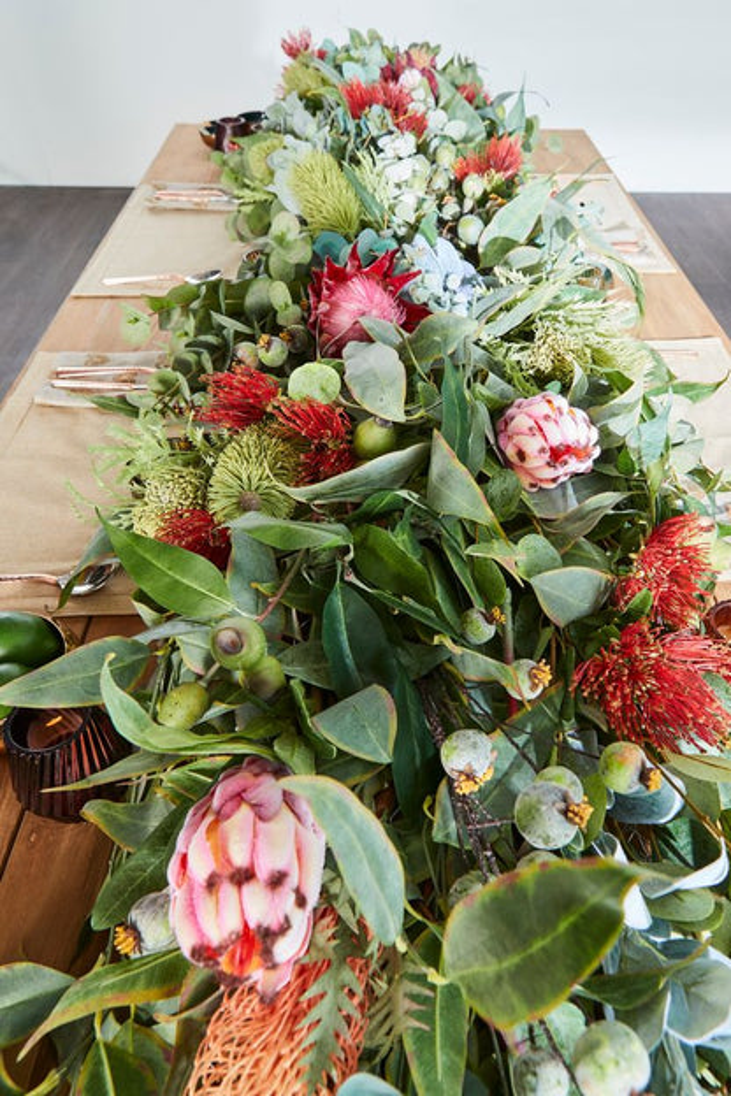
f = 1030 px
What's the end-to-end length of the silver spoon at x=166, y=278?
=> 16.8 centimeters
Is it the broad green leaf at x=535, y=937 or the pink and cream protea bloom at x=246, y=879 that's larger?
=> The pink and cream protea bloom
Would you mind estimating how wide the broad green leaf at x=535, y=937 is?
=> 5.6 centimeters
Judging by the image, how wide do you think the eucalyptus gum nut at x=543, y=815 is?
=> 2.7 centimeters
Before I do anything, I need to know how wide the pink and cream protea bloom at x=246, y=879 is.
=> 7.5 centimeters
